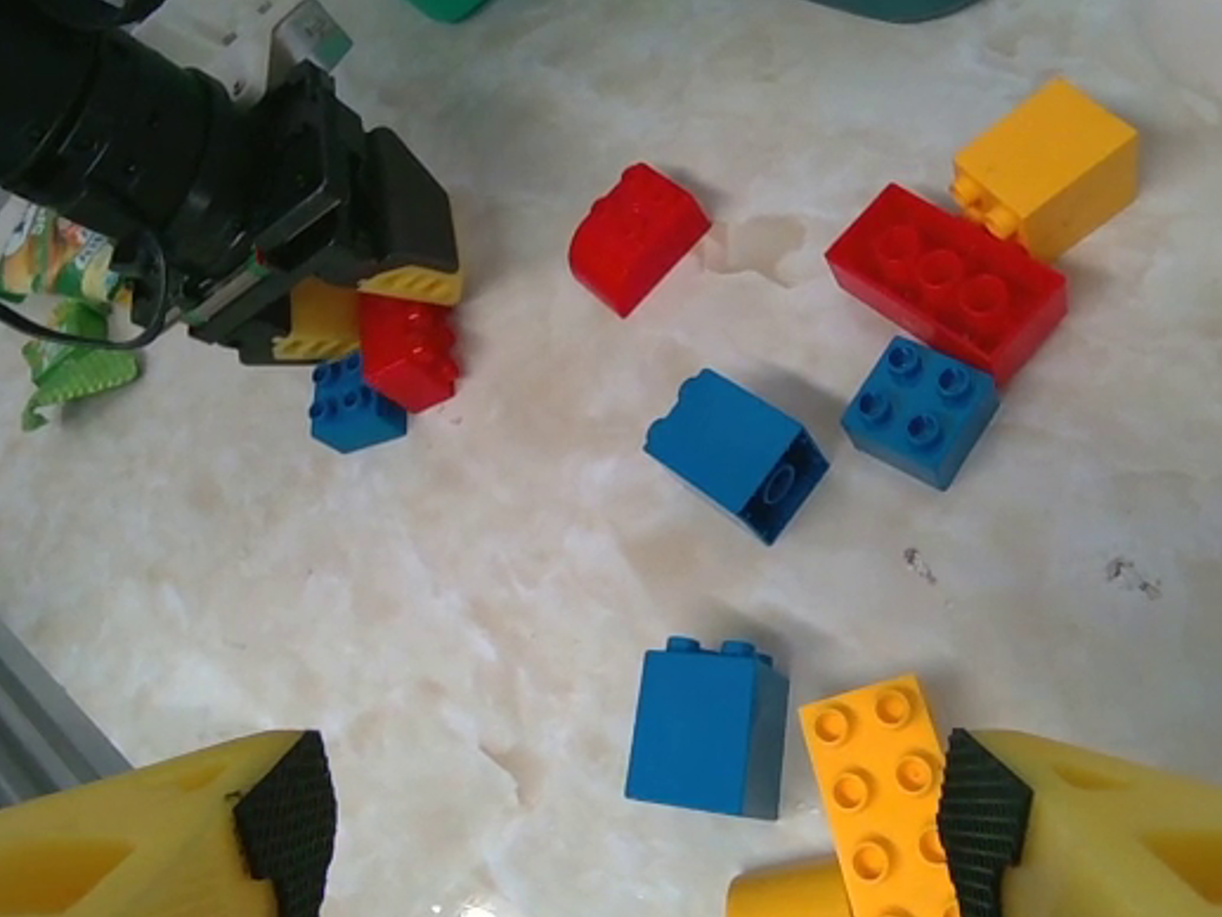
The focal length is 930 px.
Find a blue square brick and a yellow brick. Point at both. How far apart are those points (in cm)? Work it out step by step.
Blue square brick: at (925, 405), depth ≈ 25.9 cm
Yellow brick: at (1050, 168), depth ≈ 25.8 cm
Gap in the image plane ≈ 7.5 cm
Depth gap = 25.9 - 25.8 = 0.1 cm
Straight-line distance = √(gap in the image plane² + depth gap²) = √(7.5² + 0.1²) = 7.5 cm
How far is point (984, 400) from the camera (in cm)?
25.5
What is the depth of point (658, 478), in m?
0.308
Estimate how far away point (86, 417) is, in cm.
46.1
